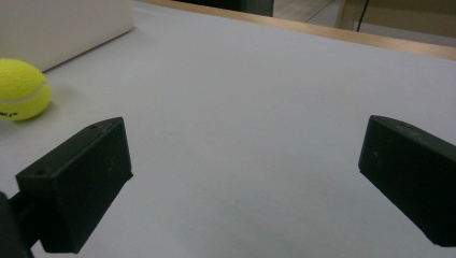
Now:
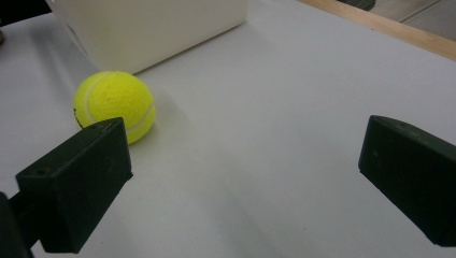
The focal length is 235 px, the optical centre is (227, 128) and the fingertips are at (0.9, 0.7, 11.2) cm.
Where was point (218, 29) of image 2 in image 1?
[109, 34]
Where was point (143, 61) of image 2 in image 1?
[40, 62]
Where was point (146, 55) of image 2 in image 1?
[42, 57]
